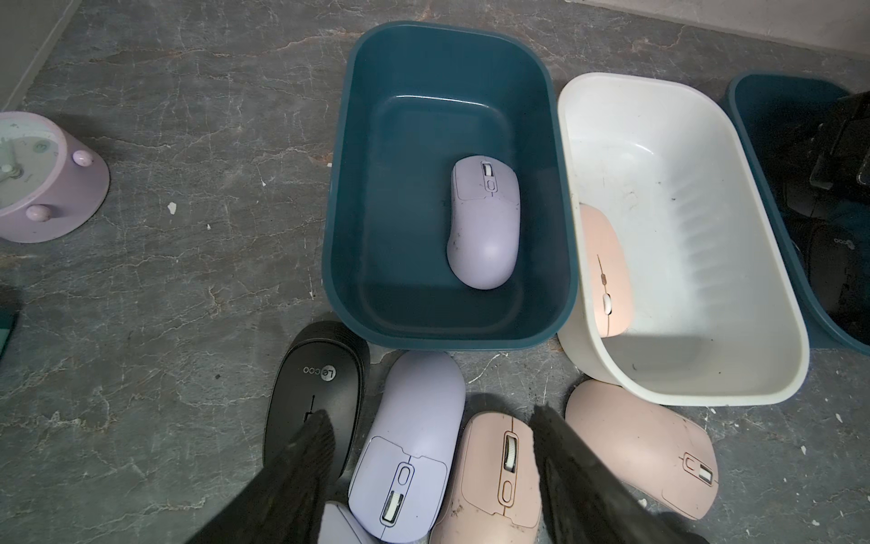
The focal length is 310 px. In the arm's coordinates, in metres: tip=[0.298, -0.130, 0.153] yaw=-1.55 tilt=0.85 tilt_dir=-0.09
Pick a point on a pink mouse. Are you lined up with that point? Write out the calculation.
Pink mouse: at (499, 475)
Where the gripper would land if lowered vertically: (413, 409)
Error right in the picture ≈ 0.054 m
Error up in the picture ≈ -0.035 m
Picture right, in the arm's axes = (cos(yaw), sin(yaw)) = (cos(-1.55), sin(-1.55)) = (0.021, -1.000)
Picture up, in the arm's axes = (-sin(yaw), cos(yaw)) = (1.000, 0.021)
Move = error right × picture right + error up × picture up = 0.054 × (0.021, -1.000) + (-0.035) × (1.000, 0.021) = (-0.034, -0.055) m
New position = tip + move = (0.298, -0.130) + (-0.034, -0.055) = (0.264, -0.185) m
Distance to move = √((-0.034)² + (-0.055)²) = 0.065 m
Lined up (within 0.02 m)? 0.065 ≥ 0.02, so no
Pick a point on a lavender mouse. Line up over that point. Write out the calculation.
Lavender mouse: at (409, 424)
Where the gripper would land if lowered vertically: (413, 409)
Error right in the picture ≈ -0.002 m
Error up in the picture ≈ -0.008 m
Picture right, in the arm's axes = (cos(yaw), sin(yaw)) = (cos(-1.55), sin(-1.55)) = (0.021, -1.000)
Picture up, in the arm's axes = (-sin(yaw), cos(yaw)) = (1.000, 0.021)
Move = error right × picture right + error up × picture up = -0.002 × (0.021, -1.000) + (-0.008) × (1.000, 0.021) = (-0.008, 0.002) m
New position = tip + move = (0.298, -0.130) + (-0.008, 0.002) = (0.290, -0.128) m
Distance to move = √((-0.008)² + 0.002²) = 0.008 m
Lined up before the move (within 0.02 m)? 0.008 < 0.02, so yes
